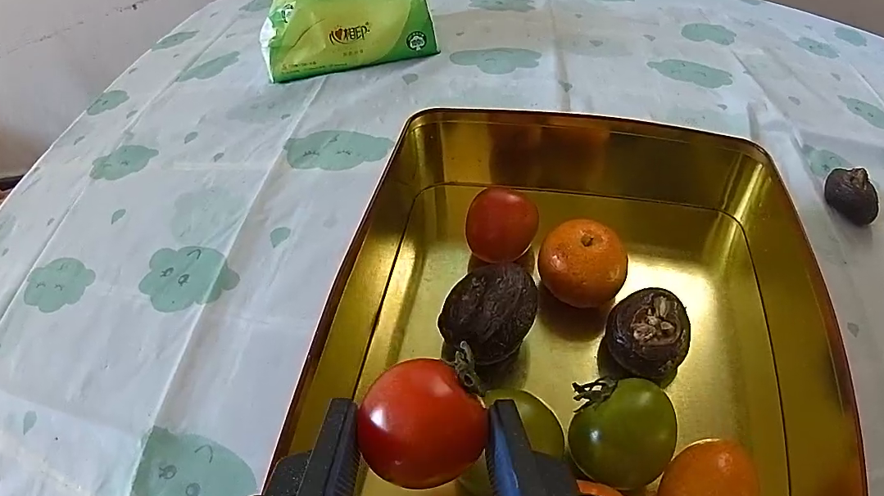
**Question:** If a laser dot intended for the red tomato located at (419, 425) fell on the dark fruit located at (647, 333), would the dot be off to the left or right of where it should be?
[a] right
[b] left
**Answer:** a

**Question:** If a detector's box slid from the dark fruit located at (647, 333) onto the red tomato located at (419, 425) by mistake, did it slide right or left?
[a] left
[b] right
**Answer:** a

